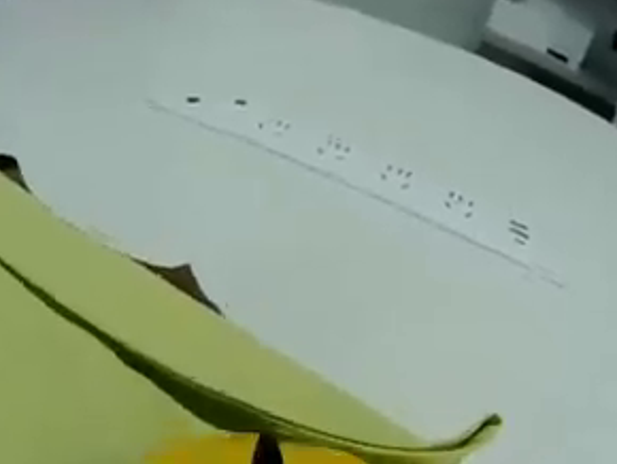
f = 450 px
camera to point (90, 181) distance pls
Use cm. 19.6
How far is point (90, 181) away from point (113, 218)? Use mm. 31
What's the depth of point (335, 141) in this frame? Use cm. 28.6
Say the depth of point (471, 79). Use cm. 53.8
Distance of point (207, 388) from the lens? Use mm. 115
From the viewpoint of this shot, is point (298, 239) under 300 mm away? Yes.
